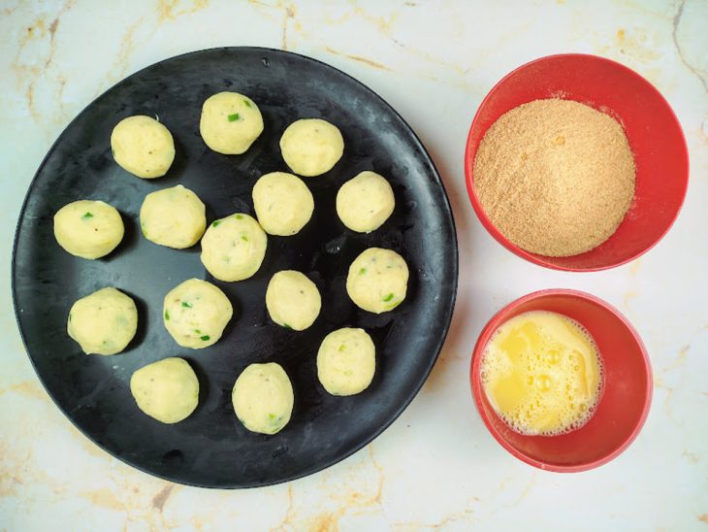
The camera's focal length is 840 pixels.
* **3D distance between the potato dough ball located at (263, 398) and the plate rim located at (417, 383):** 0.096 m
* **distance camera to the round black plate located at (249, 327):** 0.544 m
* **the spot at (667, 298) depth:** 0.565 m
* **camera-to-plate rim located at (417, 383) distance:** 0.525 m
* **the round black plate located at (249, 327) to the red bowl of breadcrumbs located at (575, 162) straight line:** 0.228 m
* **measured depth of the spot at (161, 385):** 0.513 m
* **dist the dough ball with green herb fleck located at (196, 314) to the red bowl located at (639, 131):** 0.295 m
